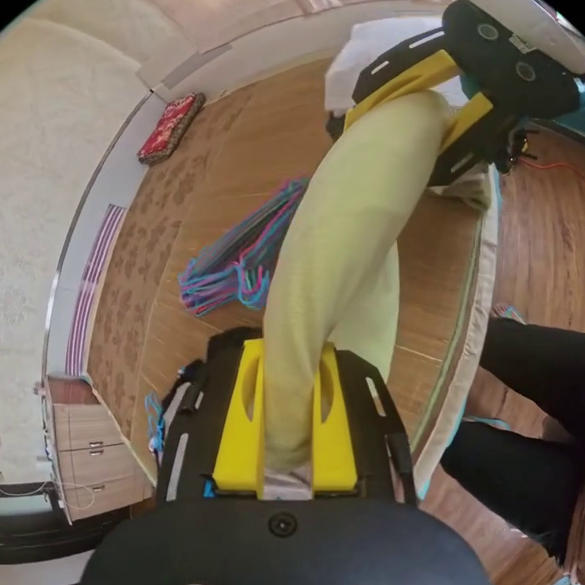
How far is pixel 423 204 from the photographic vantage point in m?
0.50

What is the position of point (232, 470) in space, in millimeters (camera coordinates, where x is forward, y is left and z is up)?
(54, 18, -51)

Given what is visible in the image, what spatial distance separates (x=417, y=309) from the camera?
441mm

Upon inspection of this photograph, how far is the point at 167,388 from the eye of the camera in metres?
0.76

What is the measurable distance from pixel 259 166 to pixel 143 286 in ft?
2.52

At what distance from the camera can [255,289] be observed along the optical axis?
19.34 inches

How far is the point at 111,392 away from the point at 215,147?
4.724ft

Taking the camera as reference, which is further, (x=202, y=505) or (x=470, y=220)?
(x=470, y=220)

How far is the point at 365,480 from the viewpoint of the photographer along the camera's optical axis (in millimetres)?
51

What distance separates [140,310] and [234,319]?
658mm

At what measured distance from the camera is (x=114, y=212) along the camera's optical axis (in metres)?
1.43

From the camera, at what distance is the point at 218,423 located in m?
0.07

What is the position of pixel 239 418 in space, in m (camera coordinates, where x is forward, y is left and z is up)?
(0.072, 0.019, -0.043)

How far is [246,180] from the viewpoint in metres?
0.83

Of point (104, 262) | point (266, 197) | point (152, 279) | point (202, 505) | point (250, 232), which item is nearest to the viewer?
point (202, 505)

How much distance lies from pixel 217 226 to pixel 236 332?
44.7cm

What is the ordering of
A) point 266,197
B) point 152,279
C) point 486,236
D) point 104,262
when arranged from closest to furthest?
point 486,236 < point 266,197 < point 152,279 < point 104,262

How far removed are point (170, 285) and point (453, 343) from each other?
0.97 metres

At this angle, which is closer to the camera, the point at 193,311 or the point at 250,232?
the point at 250,232

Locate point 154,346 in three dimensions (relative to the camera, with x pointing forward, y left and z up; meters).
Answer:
(0.863, 0.577, -0.203)

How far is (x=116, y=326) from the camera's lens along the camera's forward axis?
113.6cm

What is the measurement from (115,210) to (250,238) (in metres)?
1.56

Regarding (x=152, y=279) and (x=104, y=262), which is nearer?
(x=152, y=279)
